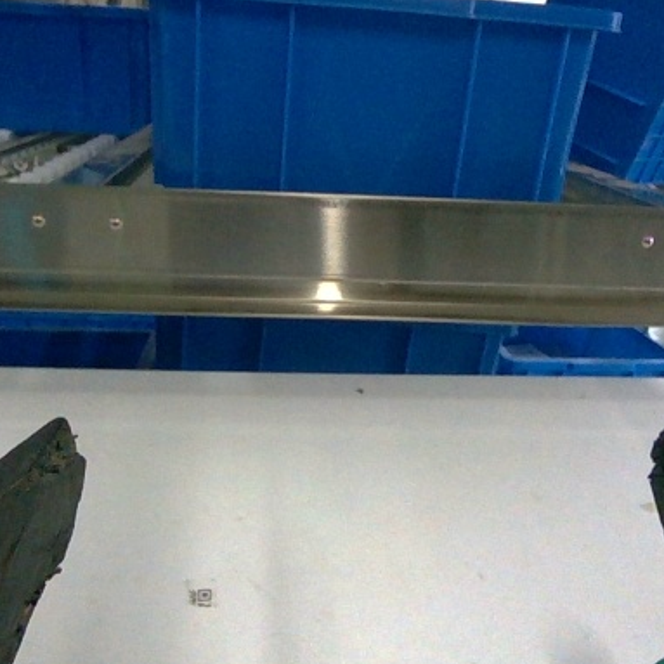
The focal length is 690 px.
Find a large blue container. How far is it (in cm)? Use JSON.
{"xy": [295, 87], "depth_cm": 50.9}
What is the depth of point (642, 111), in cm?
73.5
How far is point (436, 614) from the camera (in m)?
0.41
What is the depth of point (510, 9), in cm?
48.4
